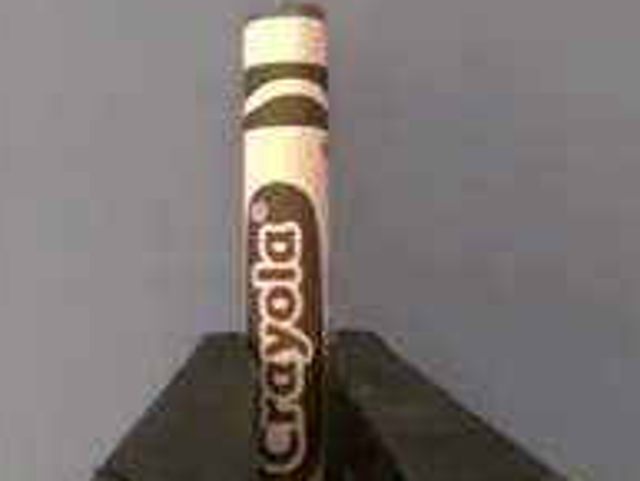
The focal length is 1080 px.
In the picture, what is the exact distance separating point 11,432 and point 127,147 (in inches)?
1.58

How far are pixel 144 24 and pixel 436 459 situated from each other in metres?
0.078

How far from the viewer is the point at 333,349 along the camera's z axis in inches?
3.96

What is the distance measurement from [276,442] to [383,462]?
0.017 meters

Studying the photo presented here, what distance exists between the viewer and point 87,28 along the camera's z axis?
5.42 inches

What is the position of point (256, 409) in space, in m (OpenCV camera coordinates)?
(-0.005, 0.014, 0.087)

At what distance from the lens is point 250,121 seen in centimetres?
10.2

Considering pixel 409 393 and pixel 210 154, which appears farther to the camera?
pixel 210 154

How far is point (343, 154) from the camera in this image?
128mm

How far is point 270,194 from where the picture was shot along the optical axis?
0.327 feet

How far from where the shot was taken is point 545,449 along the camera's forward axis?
0.121 metres

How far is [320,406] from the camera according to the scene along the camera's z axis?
0.098 meters

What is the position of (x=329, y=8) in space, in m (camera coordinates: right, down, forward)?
(0.001, -0.028, 0.129)

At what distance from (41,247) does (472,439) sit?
0.075 m

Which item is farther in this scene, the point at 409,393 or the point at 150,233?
the point at 150,233

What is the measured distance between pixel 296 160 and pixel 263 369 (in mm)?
19

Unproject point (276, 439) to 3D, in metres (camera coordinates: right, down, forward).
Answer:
(-0.004, 0.017, 0.096)

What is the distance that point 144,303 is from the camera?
0.133 metres

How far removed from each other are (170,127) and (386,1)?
0.030 metres

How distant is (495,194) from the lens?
123 millimetres
